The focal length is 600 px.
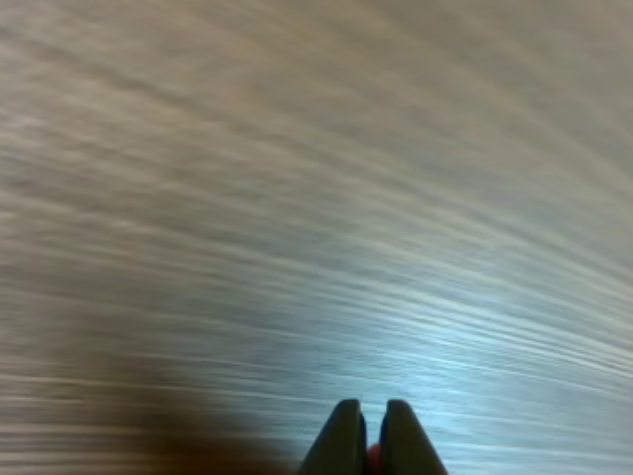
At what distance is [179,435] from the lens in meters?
0.132

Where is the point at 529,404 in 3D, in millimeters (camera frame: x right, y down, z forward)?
(72, 56, 196)

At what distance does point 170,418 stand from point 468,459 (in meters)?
0.096

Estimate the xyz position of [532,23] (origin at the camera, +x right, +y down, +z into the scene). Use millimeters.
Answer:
(76, -76, 201)

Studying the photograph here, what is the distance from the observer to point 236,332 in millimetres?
139

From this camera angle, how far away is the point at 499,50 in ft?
0.626

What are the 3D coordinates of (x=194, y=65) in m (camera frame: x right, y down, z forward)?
(-0.027, -0.038, 0.134)

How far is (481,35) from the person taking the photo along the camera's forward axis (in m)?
0.186

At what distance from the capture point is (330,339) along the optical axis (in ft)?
0.502

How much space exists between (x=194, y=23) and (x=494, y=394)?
139 mm

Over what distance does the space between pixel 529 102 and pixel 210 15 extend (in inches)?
4.55

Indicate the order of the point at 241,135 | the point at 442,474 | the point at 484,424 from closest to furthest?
1. the point at 442,474
2. the point at 241,135
3. the point at 484,424

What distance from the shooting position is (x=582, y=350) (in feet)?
0.701

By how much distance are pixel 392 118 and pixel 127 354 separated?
9.1 centimetres

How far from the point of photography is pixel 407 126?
6.63 inches

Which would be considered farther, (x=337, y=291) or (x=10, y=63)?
(x=337, y=291)

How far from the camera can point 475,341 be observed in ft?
0.599

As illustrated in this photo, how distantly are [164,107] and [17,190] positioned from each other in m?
0.033

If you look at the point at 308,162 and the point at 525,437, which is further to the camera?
the point at 525,437

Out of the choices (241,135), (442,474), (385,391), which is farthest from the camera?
(385,391)

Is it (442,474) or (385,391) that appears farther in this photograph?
(385,391)

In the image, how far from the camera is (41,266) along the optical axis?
118 millimetres

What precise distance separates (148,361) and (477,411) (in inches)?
4.10
